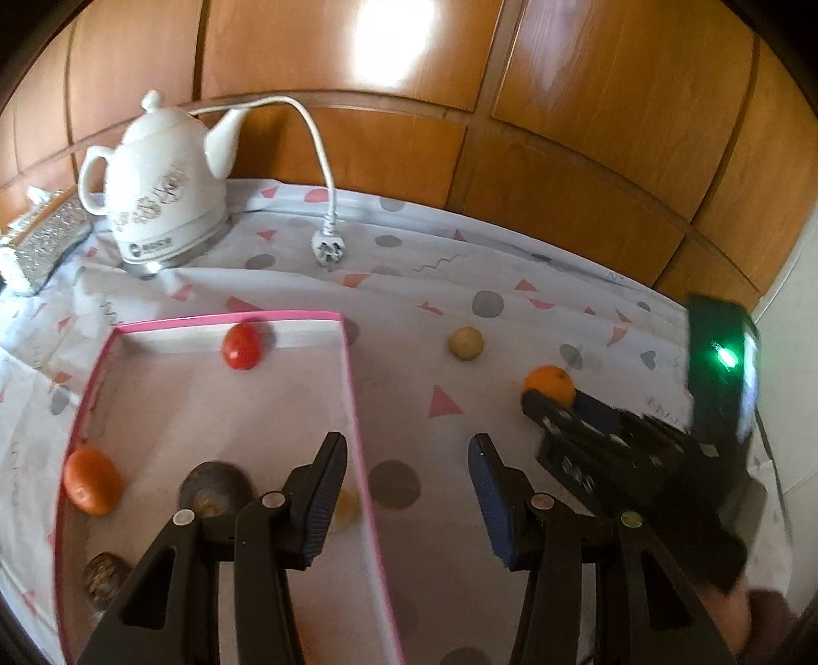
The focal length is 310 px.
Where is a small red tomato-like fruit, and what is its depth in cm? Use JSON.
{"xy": [240, 345], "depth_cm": 17.9}
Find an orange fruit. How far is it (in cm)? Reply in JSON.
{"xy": [549, 379], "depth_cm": 19.9}
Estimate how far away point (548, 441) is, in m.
0.13
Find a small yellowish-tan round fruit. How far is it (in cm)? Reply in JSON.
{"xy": [467, 340], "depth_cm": 23.5}
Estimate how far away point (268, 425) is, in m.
0.17
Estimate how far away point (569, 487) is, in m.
0.12
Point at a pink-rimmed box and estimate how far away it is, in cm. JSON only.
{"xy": [163, 405], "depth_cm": 16.1}
